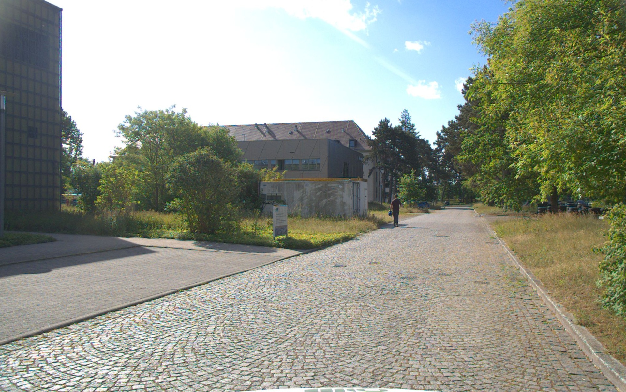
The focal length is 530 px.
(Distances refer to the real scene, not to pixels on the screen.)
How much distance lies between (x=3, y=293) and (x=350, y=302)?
5309 mm

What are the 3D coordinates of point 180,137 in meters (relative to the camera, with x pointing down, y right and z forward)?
(-3.36, -8.67, 33.25)

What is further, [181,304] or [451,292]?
[451,292]

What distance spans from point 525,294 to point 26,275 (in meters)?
8.87

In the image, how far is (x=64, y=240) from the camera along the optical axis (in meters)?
16.1

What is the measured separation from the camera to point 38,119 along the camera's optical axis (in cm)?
2476

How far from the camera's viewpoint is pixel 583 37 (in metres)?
6.36

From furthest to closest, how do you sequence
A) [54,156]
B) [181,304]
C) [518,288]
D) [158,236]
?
[54,156], [158,236], [518,288], [181,304]

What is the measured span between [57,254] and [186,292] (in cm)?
554

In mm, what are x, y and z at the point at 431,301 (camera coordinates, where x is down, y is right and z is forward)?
(1559, 1708, 7940)

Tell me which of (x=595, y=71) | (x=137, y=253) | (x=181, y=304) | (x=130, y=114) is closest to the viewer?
(x=595, y=71)

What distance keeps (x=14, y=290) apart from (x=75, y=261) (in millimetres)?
3313

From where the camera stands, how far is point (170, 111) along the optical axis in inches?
1361

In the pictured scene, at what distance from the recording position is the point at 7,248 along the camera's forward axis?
13.6 metres

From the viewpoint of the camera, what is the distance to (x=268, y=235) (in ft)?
60.8

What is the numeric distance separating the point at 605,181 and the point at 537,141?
146 cm

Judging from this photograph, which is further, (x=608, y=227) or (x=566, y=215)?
(x=566, y=215)

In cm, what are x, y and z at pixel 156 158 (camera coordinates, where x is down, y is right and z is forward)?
(-228, -1121, 3644)

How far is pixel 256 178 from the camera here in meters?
34.0

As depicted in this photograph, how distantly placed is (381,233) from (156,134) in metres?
16.8

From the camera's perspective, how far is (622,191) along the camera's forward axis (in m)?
7.00

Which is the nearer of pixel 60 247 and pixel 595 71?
pixel 595 71

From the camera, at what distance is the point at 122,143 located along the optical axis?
34853 mm
